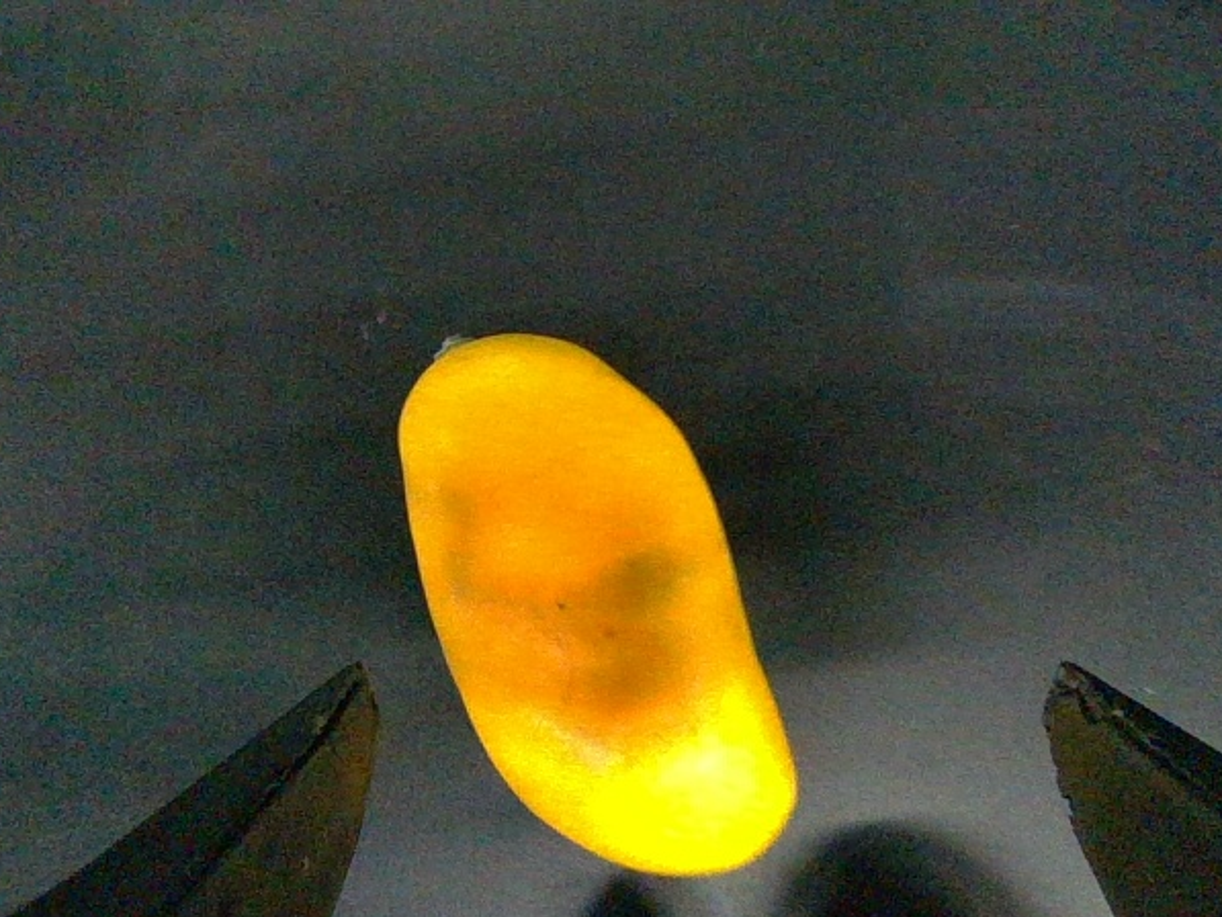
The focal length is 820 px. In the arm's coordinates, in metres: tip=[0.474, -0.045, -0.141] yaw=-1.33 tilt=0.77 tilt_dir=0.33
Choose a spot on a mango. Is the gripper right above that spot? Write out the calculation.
Mango: pixel (584, 592)
Spot straight below the gripper: (688, 689)
Error right in the picture ~ -0.019 m
Error up in the picture ~ 0.017 m
Picture right, in the arm's axes = (cos(yaw), sin(yaw)) = (cos(-1.33), sin(-1.33)) = (0.238, -0.971)
Picture up, in the arm's axes = (-sin(yaw), cos(yaw)) = (0.971, 0.238)
Move = error right * picture right + error up * picture up = -0.019 * (0.238, -0.971) + 0.017 * (0.971, 0.238) = (0.012, 0.022) m
Target = tip + move = (0.474, -0.045) + (0.012, 0.022) = (0.486, -0.023) m
Distance to move = sqrt(0.012**2 + 0.022**2) = 0.025 m
Lined up (within 0.02 m)? 0.025 >= 0.02, so no
